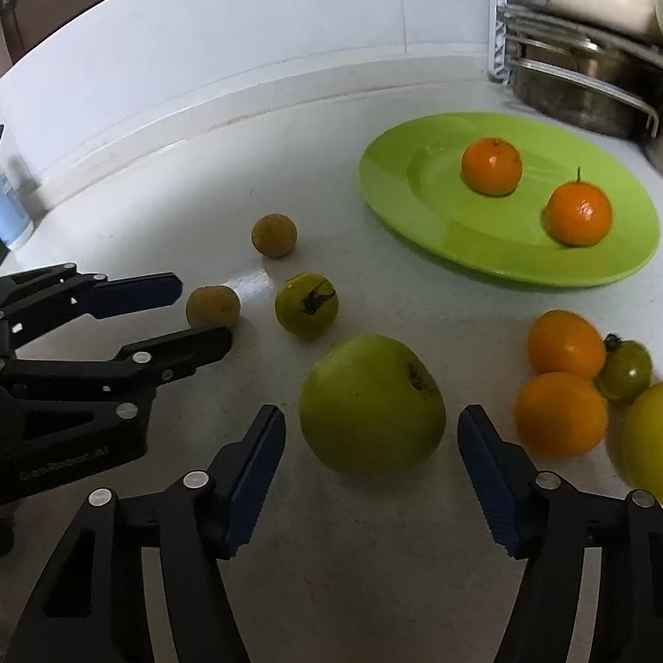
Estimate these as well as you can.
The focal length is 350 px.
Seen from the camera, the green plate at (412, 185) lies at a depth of 22.5 centimetres.
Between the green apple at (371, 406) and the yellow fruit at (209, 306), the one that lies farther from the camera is the yellow fruit.
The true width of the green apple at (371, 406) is 4.6 centimetres.
